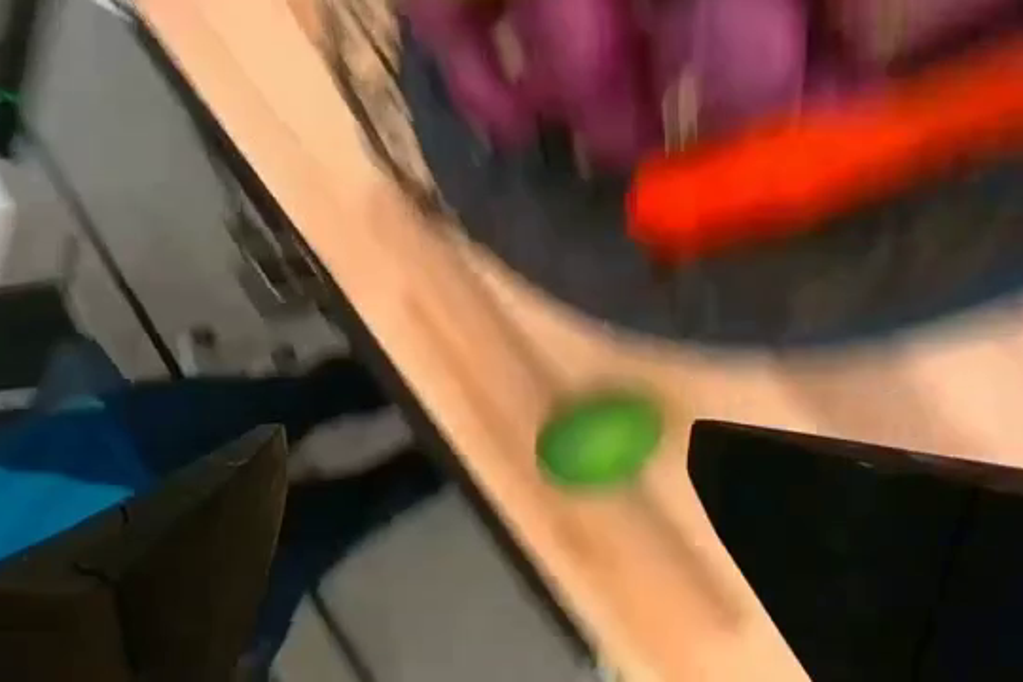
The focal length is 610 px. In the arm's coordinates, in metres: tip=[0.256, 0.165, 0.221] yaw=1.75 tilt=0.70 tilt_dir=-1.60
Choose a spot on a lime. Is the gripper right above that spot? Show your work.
Lime: at (597, 442)
Spot straight below the gripper: (774, 296)
Gap right in the picture ≈ -0.062 m
Gap up in the picture ≈ -0.074 m
Picture right, in the arm's axes = (cos(yaw), sin(yaw)) = (cos(1.75), sin(1.75)) = (-0.178, 0.984)
Picture up, in the arm's axes = (-sin(yaw), cos(yaw)) = (-0.984, -0.178)
Move = gap right · picture right + gap up · picture up = -0.062 · (-0.178, 0.984) + (-0.074) · (-0.984, -0.178) = (0.084, -0.048) m
Goal = tip + move = (0.256, 0.165) + (0.084, -0.048) = (0.340, 0.117) m
Distance to move = √(0.084² + (-0.048)²) = 0.097 m
Lined up (within 0.02 m)? 0.097 ≥ 0.02, so no
